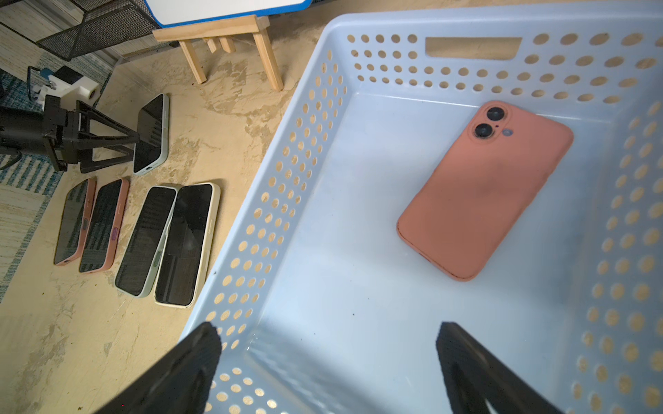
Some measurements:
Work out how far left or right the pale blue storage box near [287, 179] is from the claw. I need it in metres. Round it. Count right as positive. -0.04
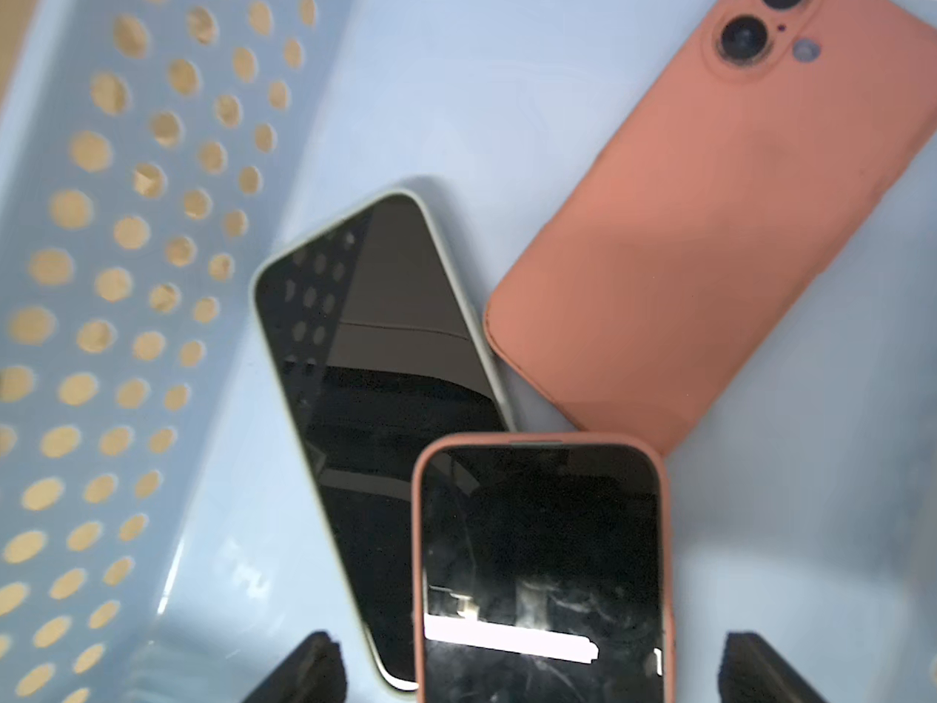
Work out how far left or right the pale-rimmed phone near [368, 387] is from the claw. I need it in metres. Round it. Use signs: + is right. -0.06
